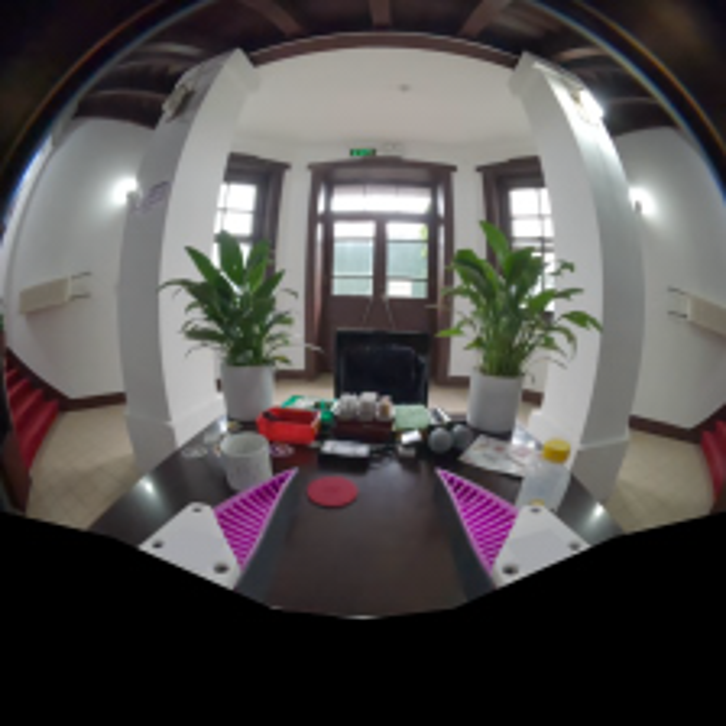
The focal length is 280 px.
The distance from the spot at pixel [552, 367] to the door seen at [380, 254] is 285.2 centimetres.
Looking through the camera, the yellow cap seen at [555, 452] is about 27.4 centimetres away.
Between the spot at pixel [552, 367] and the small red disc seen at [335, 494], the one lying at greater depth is the spot at pixel [552, 367].
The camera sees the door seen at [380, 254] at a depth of 364.3 centimetres.
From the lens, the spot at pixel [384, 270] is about 369.0 centimetres away.
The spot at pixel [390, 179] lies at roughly 337.9 centimetres from the camera.
